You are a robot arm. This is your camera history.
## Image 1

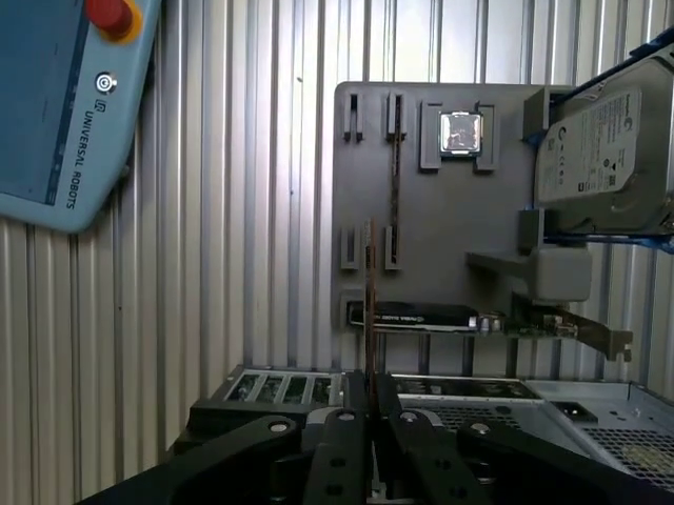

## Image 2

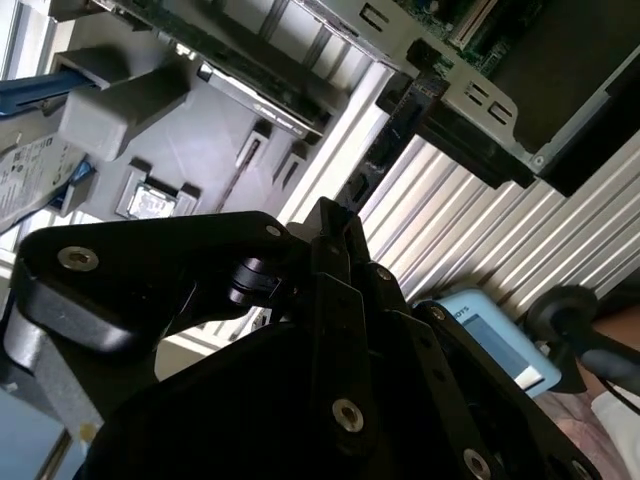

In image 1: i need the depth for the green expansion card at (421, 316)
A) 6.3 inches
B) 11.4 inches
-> B)
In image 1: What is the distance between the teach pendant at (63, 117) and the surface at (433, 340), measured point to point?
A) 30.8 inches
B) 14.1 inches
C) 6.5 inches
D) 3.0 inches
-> B)
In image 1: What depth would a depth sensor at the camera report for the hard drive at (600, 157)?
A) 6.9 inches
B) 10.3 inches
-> B)
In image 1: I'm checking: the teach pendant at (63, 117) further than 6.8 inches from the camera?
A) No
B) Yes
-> B)
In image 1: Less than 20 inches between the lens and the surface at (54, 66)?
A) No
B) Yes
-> B)
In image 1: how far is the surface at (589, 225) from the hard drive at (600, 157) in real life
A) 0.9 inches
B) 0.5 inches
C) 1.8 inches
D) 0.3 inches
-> C)
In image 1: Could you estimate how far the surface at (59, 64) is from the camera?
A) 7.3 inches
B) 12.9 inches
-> B)
